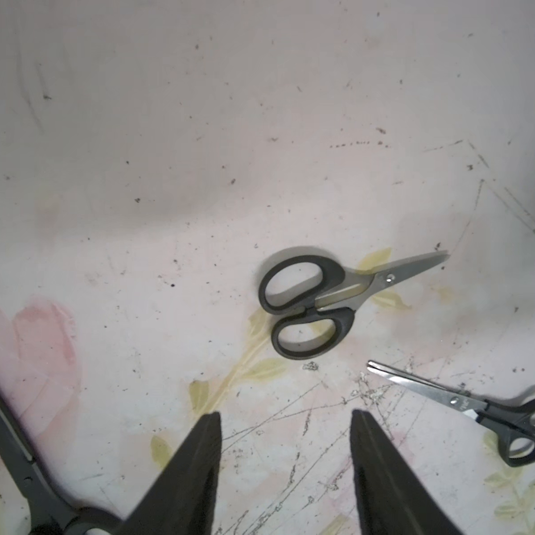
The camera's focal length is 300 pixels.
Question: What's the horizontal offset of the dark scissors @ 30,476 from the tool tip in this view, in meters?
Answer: 0.148 m to the left, roughly.

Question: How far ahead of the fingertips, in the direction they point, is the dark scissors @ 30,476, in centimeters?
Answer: Still 4.0 cm.

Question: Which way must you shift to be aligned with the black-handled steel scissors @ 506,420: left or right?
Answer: Right, as far as I can tell.

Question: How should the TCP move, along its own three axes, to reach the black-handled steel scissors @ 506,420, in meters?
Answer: The gripper should go 0.154 m to the right, 0.100 m down and 0.077 m forward.

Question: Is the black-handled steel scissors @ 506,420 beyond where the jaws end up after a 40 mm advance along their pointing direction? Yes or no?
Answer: yes

